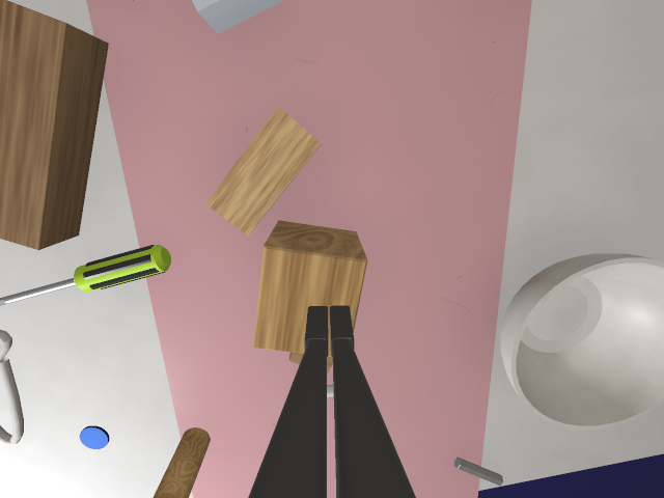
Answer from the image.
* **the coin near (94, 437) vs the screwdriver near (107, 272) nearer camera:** screwdriver
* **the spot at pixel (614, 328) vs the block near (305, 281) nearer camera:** block near (305, 281)
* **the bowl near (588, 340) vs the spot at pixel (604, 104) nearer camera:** spot at pixel (604, 104)
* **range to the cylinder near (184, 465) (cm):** 23.9
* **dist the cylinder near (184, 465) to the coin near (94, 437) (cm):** 8.8
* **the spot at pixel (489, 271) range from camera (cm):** 23.8
